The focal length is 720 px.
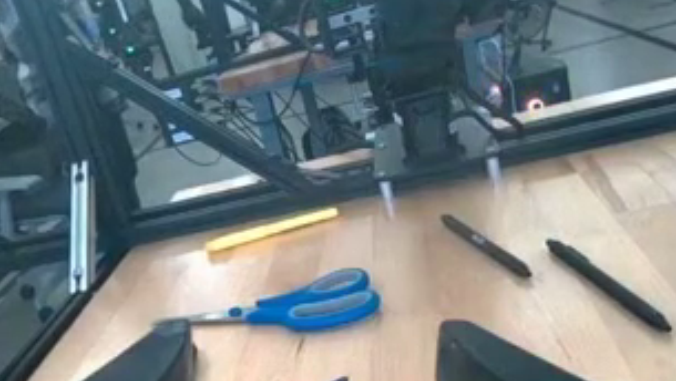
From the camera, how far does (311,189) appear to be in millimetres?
768

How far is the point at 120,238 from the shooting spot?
782mm

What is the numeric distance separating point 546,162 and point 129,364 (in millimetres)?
684

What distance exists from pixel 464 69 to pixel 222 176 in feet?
1.190

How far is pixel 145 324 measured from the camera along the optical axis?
1.928ft

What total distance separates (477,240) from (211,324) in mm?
221

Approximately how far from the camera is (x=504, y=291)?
0.506m

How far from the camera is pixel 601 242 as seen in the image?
544 mm

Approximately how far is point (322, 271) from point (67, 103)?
0.337 m

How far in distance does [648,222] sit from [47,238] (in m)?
0.621

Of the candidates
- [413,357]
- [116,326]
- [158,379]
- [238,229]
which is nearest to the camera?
[158,379]

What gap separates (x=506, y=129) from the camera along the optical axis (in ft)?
2.515

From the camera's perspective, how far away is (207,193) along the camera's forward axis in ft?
2.870

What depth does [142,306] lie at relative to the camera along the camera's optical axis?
0.625m

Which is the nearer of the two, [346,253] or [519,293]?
[519,293]

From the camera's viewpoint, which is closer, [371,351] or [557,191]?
[371,351]

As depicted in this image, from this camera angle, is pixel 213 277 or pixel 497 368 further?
pixel 213 277

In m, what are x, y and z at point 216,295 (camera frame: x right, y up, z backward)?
(-0.106, -0.091, -0.608)

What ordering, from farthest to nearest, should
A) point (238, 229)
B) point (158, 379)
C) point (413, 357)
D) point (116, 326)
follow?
point (238, 229)
point (116, 326)
point (413, 357)
point (158, 379)

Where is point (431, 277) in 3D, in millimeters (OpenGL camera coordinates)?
(68, -67, -549)

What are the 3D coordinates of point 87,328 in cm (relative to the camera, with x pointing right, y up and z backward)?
(-22.0, -12.1, -60.4)

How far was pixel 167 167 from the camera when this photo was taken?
931 millimetres

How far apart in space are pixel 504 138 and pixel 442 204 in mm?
127
